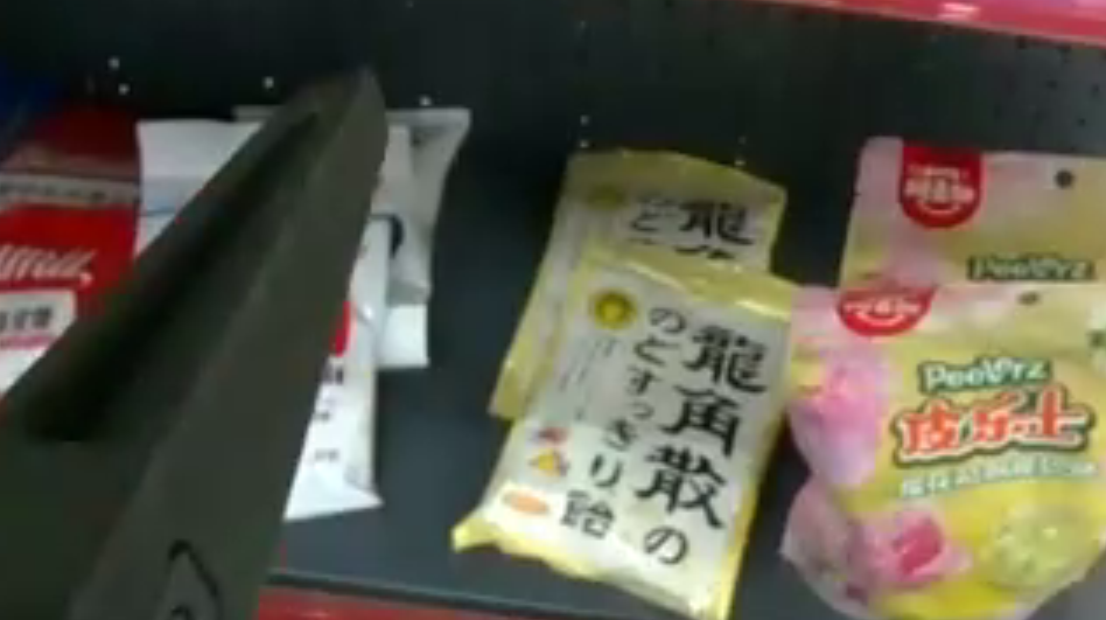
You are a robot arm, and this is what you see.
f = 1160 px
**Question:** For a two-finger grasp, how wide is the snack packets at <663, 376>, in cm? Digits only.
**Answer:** 11.9

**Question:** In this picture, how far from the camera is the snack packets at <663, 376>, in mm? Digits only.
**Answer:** 605

